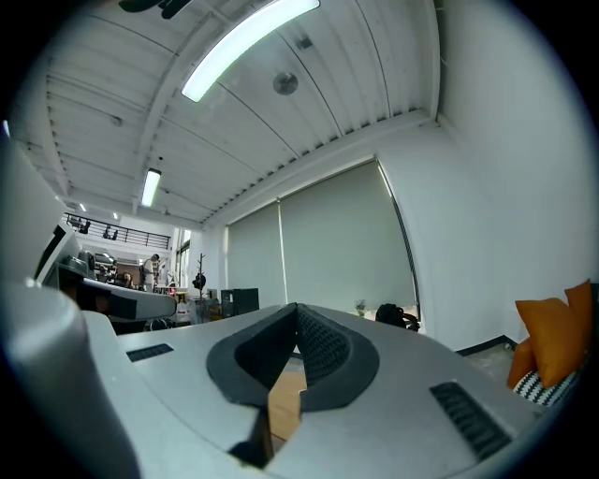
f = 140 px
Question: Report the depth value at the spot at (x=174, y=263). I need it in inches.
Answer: about 226.5 in

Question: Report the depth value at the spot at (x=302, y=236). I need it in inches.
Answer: about 82.2 in

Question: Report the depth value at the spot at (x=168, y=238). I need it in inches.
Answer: about 232.9 in

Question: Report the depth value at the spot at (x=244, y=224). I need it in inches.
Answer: about 115.3 in

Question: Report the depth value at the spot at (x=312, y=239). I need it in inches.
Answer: about 78.4 in

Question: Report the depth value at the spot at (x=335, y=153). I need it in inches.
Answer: about 68.9 in

